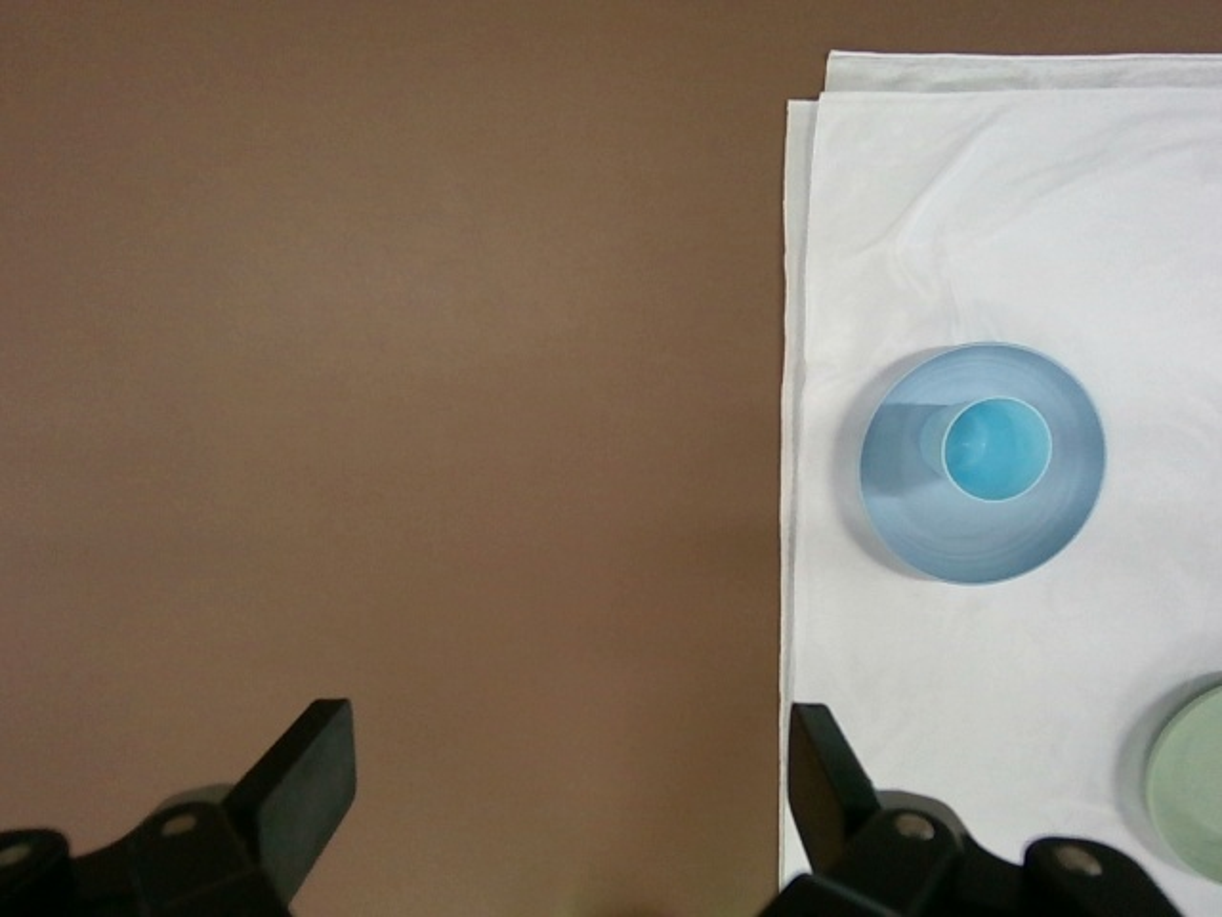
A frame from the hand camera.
- For my lab report, what is the width of the blue cup at x=990, y=444?
- It measures about 3.9 inches.
- 15 inches wide hole, the blue plate pass or not
True or false?
- true
